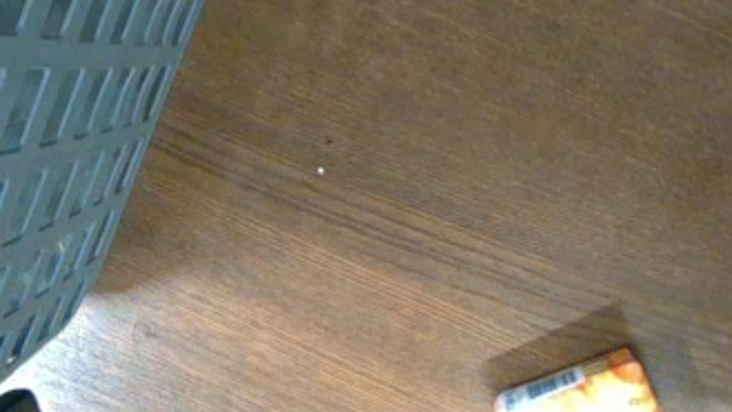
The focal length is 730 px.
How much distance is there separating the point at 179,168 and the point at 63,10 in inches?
6.96

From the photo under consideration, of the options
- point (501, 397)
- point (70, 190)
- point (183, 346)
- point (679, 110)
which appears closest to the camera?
point (70, 190)

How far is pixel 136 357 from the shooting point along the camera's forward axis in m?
0.41

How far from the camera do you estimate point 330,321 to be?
0.39 m

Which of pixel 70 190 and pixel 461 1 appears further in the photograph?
pixel 461 1

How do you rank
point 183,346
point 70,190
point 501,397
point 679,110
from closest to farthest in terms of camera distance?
point 70,190 < point 679,110 < point 501,397 < point 183,346

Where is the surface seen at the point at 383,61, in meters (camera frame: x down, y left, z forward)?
(-0.073, -0.009, 0.362)

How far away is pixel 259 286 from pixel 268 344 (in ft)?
0.10

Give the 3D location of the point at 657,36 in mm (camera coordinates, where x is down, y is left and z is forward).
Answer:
(-83, -143, 341)

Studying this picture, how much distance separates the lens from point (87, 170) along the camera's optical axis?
0.978ft

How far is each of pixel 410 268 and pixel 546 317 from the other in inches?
2.91

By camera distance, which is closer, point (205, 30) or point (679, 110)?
point (679, 110)

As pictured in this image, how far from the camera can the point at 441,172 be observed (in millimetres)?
366

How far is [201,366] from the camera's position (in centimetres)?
40.0

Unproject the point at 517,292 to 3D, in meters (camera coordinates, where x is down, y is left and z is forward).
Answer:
(0.044, -0.078, 0.369)

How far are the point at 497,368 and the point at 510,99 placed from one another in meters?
0.14

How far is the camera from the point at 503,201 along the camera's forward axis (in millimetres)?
364

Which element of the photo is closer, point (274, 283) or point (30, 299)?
point (30, 299)

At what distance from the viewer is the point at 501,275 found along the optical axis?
36.9 cm

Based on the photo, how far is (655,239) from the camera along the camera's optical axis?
355 millimetres

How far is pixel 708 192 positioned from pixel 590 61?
0.09 m

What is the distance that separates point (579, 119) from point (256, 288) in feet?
0.62

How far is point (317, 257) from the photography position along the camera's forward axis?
1.253 feet
